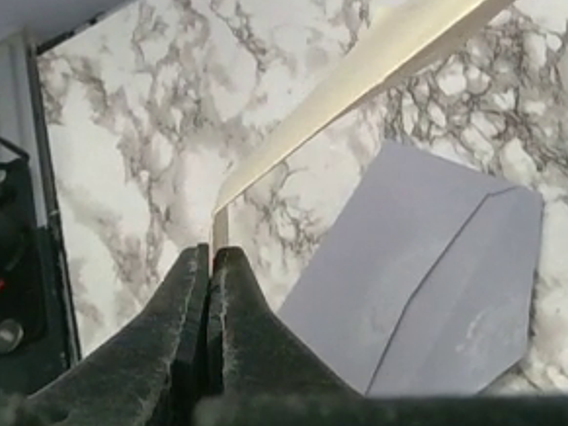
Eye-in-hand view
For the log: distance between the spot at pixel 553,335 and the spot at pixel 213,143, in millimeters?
322 millimetres
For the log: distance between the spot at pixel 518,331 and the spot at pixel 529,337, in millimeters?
13 millimetres
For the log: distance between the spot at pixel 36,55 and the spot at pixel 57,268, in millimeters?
300 millimetres
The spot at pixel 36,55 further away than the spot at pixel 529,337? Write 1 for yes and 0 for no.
1
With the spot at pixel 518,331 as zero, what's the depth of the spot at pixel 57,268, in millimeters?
177 millimetres
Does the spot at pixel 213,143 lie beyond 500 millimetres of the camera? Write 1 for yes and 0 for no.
1
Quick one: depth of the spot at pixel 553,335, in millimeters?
494 millimetres
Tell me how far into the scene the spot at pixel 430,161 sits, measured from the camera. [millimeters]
584 millimetres
